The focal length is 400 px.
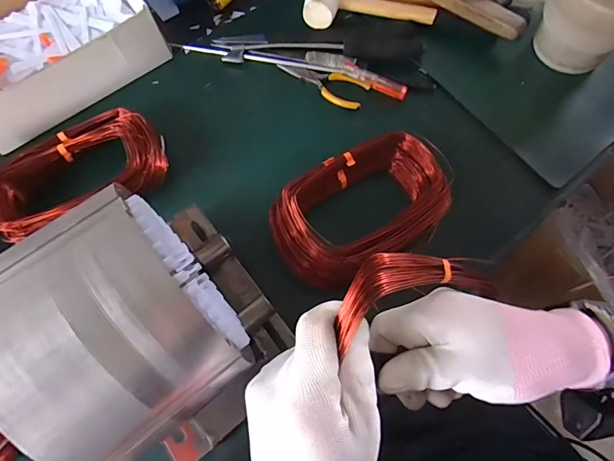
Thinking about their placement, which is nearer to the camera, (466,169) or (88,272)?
(88,272)

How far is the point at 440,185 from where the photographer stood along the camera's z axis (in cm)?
41.4

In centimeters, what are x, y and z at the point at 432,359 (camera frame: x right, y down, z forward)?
(8.1, 8.1, 25.7)

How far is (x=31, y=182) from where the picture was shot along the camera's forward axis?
469 millimetres

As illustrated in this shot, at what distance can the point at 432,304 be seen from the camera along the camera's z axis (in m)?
0.266

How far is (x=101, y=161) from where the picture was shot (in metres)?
0.495

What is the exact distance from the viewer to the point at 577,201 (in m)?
0.983

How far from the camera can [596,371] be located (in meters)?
0.242

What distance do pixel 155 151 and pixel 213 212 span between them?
9.2cm

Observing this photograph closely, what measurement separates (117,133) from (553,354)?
17.94 inches

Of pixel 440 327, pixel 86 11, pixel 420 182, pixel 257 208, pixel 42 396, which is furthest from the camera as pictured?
pixel 86 11

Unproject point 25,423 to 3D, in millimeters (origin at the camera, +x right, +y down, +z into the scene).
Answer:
(-134, 91, 207)

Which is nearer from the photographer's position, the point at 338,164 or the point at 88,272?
the point at 88,272

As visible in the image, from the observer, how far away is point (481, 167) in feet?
1.491

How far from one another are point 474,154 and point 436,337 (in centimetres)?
27.5

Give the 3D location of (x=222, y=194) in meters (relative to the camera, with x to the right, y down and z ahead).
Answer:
(-0.095, -0.042, 0.462)

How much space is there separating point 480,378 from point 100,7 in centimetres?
60.7

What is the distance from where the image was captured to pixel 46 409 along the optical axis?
0.210 metres

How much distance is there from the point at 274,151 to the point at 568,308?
0.337 meters

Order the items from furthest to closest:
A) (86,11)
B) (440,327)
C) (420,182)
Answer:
1. (86,11)
2. (420,182)
3. (440,327)

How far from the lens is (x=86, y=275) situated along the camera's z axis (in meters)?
0.217

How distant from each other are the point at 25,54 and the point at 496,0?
0.598 metres

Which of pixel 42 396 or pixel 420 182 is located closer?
pixel 42 396
